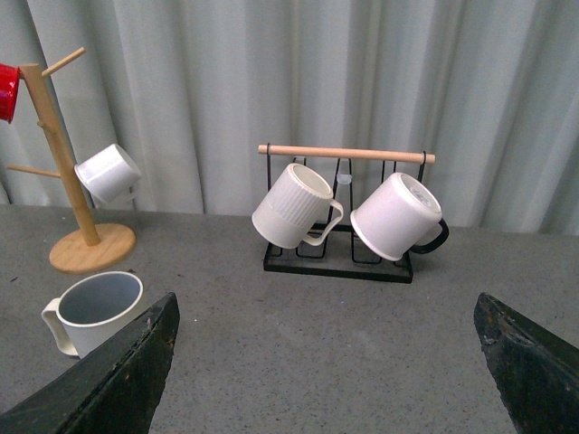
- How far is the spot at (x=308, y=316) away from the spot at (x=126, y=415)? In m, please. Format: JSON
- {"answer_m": 0.417}
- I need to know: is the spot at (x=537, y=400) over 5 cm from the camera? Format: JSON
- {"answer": true}
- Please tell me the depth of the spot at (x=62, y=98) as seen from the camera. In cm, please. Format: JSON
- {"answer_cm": 58.7}
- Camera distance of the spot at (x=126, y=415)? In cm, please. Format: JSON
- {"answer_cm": 7.3}
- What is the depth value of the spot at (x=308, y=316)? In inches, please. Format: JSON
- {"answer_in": 18.8}
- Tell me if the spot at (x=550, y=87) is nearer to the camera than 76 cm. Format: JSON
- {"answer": true}
